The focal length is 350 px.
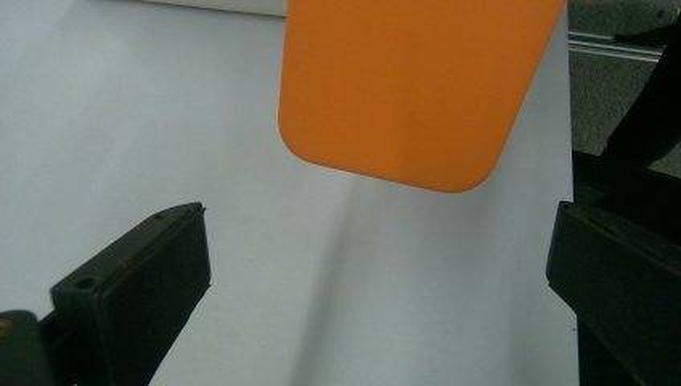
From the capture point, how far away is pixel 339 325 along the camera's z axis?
17.1 cm

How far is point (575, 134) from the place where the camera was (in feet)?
3.045

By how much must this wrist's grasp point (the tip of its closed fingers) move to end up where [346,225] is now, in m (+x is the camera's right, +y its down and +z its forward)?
(-0.007, 0.011, 0.080)

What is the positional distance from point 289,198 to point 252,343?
0.257ft

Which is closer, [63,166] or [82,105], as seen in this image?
[63,166]

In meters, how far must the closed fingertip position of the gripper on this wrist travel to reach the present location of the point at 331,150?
0.026

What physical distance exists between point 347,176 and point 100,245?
0.145 meters

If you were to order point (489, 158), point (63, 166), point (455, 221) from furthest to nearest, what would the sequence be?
point (63, 166), point (455, 221), point (489, 158)

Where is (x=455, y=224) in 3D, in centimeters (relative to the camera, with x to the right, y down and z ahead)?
(6.3, 1.7, 19.1)

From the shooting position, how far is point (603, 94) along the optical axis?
97.3 cm

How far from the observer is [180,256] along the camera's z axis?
0.245ft

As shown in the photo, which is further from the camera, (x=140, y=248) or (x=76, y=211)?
(x=76, y=211)

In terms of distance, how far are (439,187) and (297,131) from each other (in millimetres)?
52

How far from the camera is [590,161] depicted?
0.405 meters

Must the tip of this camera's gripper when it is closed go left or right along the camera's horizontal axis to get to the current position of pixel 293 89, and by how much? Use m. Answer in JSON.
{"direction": "left", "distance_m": 0.025}

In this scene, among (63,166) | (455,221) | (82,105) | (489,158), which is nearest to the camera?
(489,158)

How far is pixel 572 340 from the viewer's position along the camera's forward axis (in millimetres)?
164

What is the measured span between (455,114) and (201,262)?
0.085 metres

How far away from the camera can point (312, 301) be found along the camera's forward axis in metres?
0.177

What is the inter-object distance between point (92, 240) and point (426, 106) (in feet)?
0.646

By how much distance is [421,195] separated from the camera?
7.83 inches

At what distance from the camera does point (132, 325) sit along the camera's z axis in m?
0.060

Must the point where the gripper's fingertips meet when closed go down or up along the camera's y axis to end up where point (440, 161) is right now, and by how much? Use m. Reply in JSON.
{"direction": "up", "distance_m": 0.018}

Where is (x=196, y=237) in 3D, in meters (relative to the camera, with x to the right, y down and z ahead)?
(-0.034, 0.010, 0.081)

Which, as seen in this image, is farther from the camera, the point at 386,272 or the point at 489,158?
the point at 386,272

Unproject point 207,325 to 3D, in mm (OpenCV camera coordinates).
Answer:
(-67, 66, 174)
